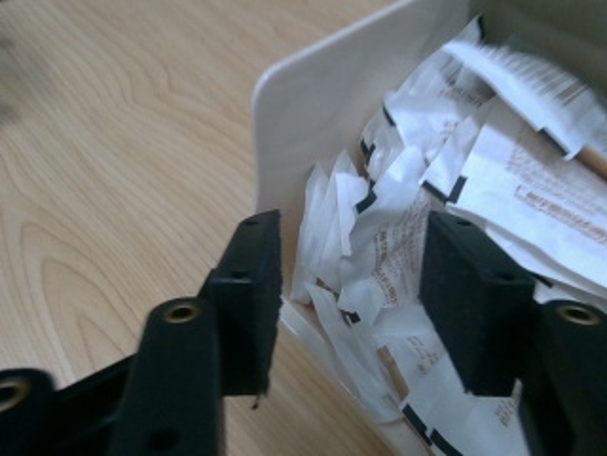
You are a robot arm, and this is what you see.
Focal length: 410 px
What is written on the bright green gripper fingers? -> The gripper fingers are black, not green, and show no writing.
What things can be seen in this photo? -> Paper packets, a white container, a wooden surface, black gripper fingers
The surface at x=88, y=124 or the box wall at pixel x=310, y=114: which one is farther away from the camera? -> That's the surface at x=88, y=124.
hey which is further back, the surface at x=12, y=352 or the surface at x=2, y=413 -> The surface at x=12, y=352 is the more distant one.
I'd like to know which is nearer the camera: the surface at x=423, y=192 or the surface at x=78, y=282. -> That would be the surface at x=423, y=192.
Please tell me whether the packets at pixel x=518, y=179 or the surface at x=101, y=399 is farther from the camera. -> The packets at pixel x=518, y=179.
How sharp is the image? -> The image is somewhat soft and blurry, so the small print on the packets is hard to read.
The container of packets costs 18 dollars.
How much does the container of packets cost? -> 18 dollars
